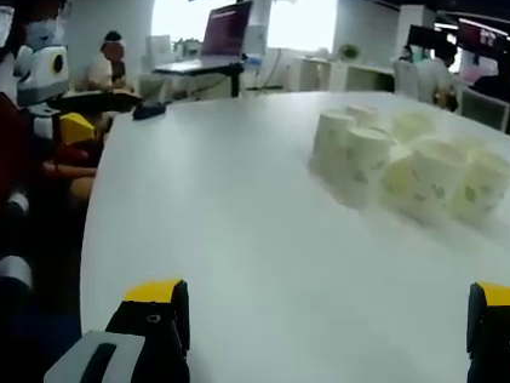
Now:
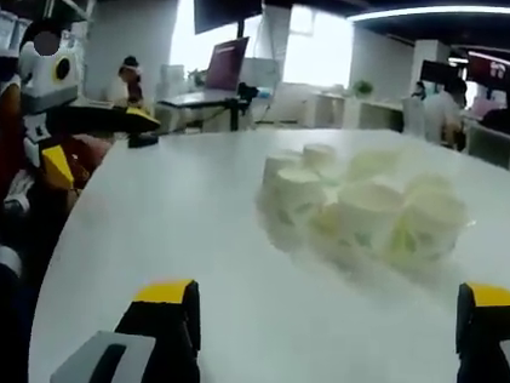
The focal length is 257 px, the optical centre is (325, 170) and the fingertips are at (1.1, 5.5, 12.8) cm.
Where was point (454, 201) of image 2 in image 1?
[502, 159]
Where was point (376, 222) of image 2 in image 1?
[448, 176]
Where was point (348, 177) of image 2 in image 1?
[397, 136]
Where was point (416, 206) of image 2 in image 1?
[479, 161]
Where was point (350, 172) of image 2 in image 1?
[396, 132]
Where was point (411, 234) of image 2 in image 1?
[472, 187]
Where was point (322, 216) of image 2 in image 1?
[388, 173]
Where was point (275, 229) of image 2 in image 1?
[344, 188]
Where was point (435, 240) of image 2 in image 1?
[492, 191]
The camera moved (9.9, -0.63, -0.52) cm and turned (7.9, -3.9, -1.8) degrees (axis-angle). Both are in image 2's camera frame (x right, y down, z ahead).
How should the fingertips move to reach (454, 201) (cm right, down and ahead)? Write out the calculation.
In image 1: (502, 159)
Lens distortion: too large to triangulate
Estimated depth ≈ 26.9 cm
Right of the camera ≈ 14.9 cm
Down from the camera ≈ 3.6 cm
Offset = (right, down, depth) − fingertips = (14.9, 3.6, 26.9) − (1.1, 5.5, 12.8) = (13.8, -1.9, 14.1) cm
Between the fingers? no
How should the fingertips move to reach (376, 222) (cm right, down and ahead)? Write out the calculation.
In image 1: (448, 176)
Lens distortion: too large to triangulate
Estimated depth ≈ 23.7 cm
Right of the camera ≈ 4.8 cm
Down from the camera ≈ 5.0 cm
Offset = (right, down, depth) − fingertips = (4.8, 5.0, 23.7) − (1.1, 5.5, 12.8) = (3.7, -0.5, 10.9) cm
Between the fingers? no
